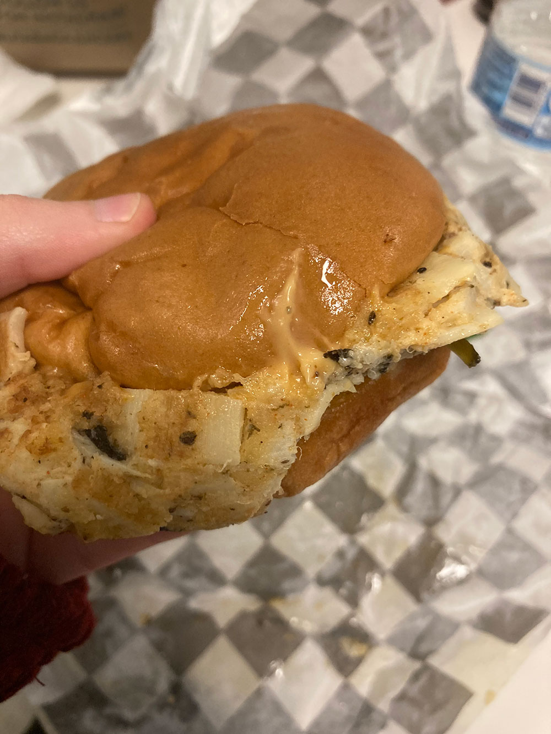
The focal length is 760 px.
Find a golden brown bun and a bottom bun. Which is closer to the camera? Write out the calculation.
Golden brown bun: pixel (244, 243), depth: about 18.3 cm
Bottom bun: pixel (359, 417), depth: about 20.8 cm
Compare the depths: 18.3 < 20.8
Answer: golden brown bun
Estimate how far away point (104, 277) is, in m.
0.194
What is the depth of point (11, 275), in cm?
22.2
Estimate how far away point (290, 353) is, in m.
0.178
